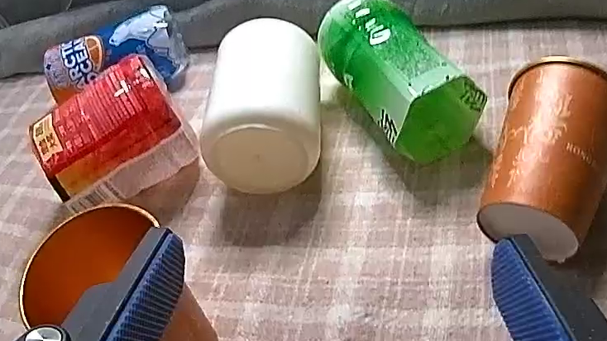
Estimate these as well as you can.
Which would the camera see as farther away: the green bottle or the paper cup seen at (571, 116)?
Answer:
The green bottle.
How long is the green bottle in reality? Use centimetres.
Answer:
12.6 centimeters.
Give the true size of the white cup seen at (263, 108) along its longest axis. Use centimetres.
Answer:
11.4 centimeters.
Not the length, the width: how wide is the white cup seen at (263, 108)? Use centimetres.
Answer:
6.6 centimeters.
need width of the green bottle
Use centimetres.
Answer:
5.3 centimeters.
